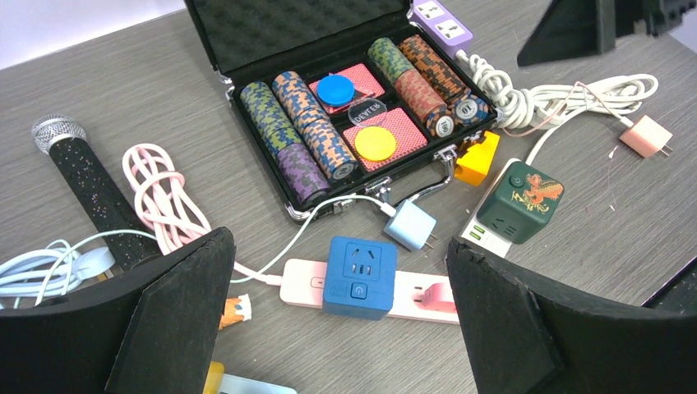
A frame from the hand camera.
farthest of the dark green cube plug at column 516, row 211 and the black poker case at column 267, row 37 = the black poker case
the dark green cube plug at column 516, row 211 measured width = 0.057 metres
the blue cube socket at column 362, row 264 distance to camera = 0.307 metres
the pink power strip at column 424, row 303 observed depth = 0.334 metres
